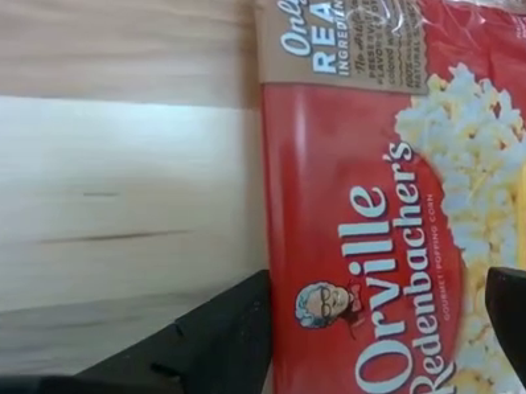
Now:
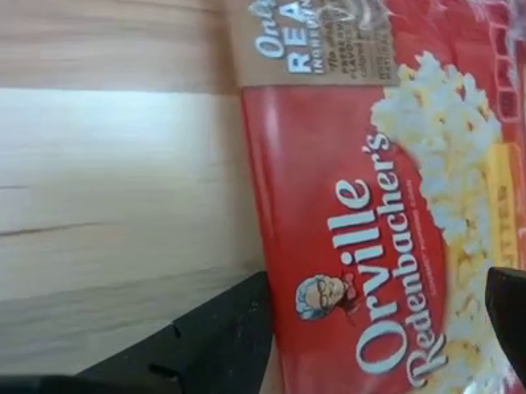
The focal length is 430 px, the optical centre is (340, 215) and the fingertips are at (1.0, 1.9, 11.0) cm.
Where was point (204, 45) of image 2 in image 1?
[239, 60]
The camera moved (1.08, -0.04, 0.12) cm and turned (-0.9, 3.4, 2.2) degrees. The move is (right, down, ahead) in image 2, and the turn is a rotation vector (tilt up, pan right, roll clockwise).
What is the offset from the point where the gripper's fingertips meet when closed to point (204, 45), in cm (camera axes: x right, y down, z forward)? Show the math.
Match in image 1: (239, 60)
Lens distortion: small
Without the rotation = (239, 60) rotated by (0.9, -3.4, -2.2) degrees = (205, 54)
Parallax in y = 54 − 45 = 9 px, too small to triangulate
Depth ≈ 10.3 cm
Right of the camera = (x − centre x) × depth ÷ focal length = (204 − 340) × 10.3 ÷ 430 = -3.3 cm
Down from the camera = (y − centre y) × depth ÷ focal length = (45 − 215) × 10.3 ÷ 430 = -4.1 cm
Offset = (right, down, depth) − fingertips = (-3.3, -4.1, 10.3) − (1.0, 1.9, 11.0) = (-4.3, -6.0, -0.7) cm
If I closed now, would that point be between the fingertips? no
